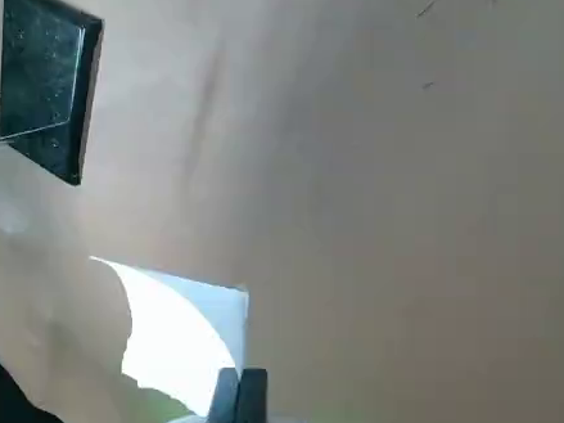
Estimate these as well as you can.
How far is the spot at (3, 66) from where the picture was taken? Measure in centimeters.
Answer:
58.5 cm
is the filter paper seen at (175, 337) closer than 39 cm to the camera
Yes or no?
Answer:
yes
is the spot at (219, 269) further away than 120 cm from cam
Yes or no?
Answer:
no
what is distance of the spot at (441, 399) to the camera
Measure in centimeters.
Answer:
50.3 cm
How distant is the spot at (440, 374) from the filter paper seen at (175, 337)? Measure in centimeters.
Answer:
38.8 cm
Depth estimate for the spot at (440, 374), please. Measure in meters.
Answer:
0.494 m
